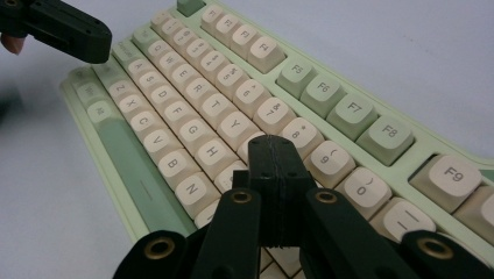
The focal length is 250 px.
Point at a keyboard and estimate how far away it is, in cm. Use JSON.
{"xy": [233, 116], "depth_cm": 13.9}
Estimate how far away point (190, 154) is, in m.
0.140
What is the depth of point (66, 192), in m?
0.168
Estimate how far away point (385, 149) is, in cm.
11.3
